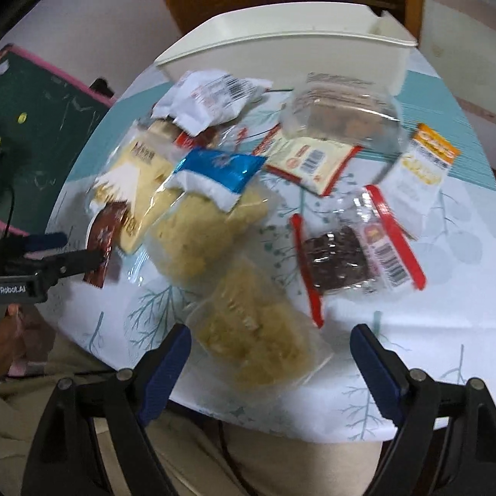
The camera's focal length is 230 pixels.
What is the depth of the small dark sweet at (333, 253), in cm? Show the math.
Actual size ≈ 3.6 cm
Endpoints: (326, 233), (345, 287)
Size in the image = √((345 − 326)² + (287 − 233)²) = 57 px
Depth = focal length × actual size / size in the image = 230 × 3.6 / 57 = 14.5 cm
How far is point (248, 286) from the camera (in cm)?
14.6
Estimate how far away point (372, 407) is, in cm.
12.4
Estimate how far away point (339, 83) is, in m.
0.156
